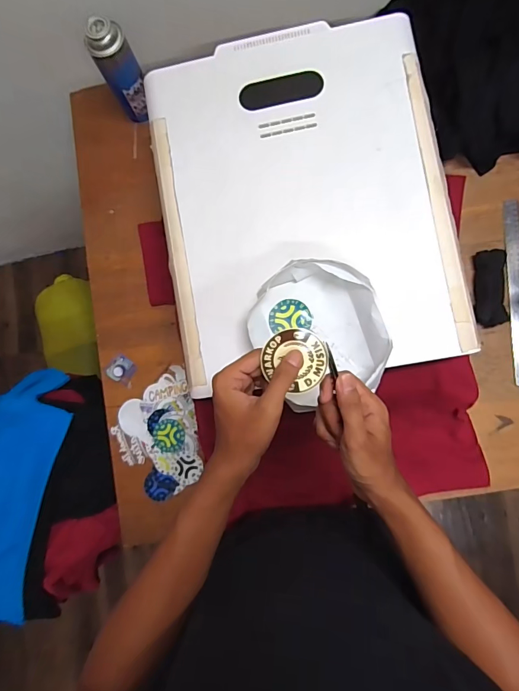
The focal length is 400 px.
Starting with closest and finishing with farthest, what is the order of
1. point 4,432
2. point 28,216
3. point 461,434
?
point 461,434 < point 4,432 < point 28,216

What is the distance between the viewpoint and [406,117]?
55.0 centimetres

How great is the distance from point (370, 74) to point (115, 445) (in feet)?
2.364

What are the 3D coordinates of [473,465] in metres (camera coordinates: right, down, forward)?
(0.355, 0.199, 0.657)

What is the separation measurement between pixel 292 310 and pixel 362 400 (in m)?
0.193

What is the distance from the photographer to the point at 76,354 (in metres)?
1.497

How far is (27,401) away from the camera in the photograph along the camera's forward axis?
91.5cm

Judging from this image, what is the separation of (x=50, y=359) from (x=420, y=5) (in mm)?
1443

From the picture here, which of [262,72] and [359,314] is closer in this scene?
[359,314]

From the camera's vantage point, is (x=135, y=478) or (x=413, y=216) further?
(x=135, y=478)

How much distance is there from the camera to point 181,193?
0.578 metres

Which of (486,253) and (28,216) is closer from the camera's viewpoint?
(486,253)

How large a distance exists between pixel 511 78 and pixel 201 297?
58.6cm

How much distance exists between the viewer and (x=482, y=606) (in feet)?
1.164

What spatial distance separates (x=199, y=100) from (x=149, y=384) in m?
0.469

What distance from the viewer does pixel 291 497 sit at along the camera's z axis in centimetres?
69.8

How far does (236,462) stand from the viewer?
37.9 cm

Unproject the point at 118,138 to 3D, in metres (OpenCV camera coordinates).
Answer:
(-0.277, -0.408, 0.780)

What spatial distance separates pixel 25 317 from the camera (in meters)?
1.663

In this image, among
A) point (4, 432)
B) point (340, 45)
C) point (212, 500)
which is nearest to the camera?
point (212, 500)

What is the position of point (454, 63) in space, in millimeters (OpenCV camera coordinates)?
(319, -464, 649)

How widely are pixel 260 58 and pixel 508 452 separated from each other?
2.411 ft

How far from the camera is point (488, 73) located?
2.037ft
